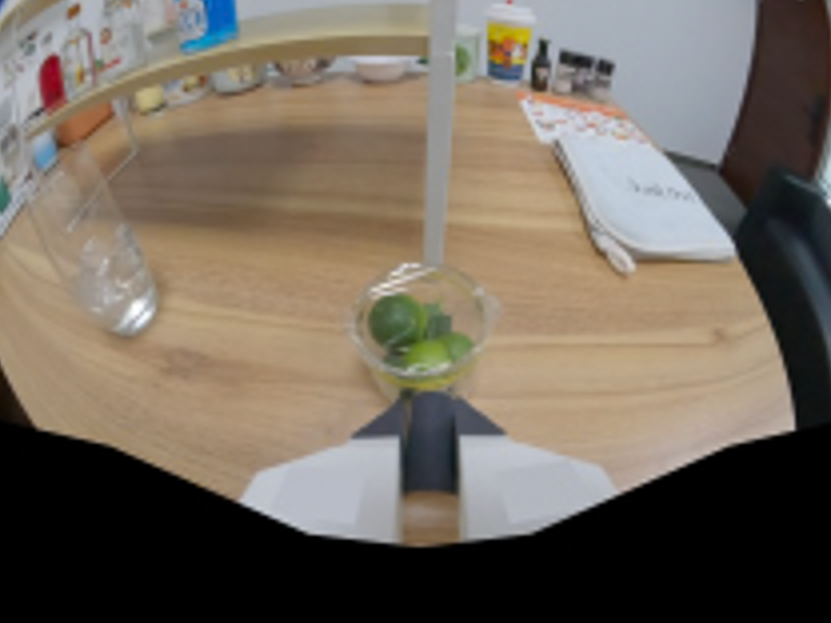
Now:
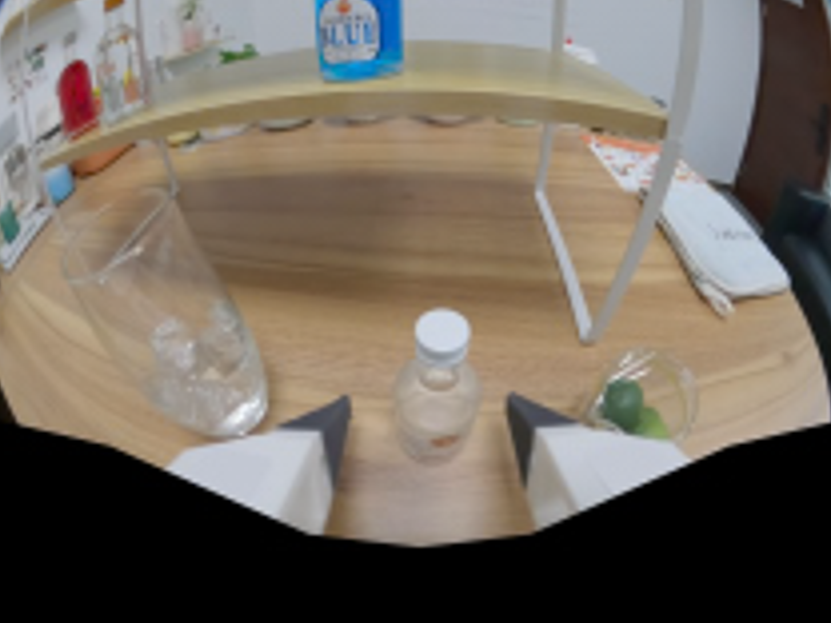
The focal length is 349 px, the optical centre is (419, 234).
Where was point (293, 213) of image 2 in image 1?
[217, 164]
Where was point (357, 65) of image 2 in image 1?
[198, 40]
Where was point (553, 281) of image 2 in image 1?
[415, 219]
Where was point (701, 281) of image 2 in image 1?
[598, 233]
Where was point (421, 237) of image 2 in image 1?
[310, 180]
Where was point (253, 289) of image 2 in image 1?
[170, 225]
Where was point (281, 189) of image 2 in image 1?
[215, 145]
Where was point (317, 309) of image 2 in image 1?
[209, 238]
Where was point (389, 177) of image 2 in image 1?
[306, 131]
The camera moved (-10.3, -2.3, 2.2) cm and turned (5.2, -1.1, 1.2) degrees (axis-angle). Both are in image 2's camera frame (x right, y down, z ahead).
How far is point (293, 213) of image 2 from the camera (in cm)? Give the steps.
Same point in image 1: (217, 164)
Lens distortion: too large to triangulate
Depth by eye ≈ 34.6 cm
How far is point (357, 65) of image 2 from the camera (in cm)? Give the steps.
Same point in image 1: (198, 40)
Lens distortion: too large to triangulate
Depth by eye ≈ 13.4 cm
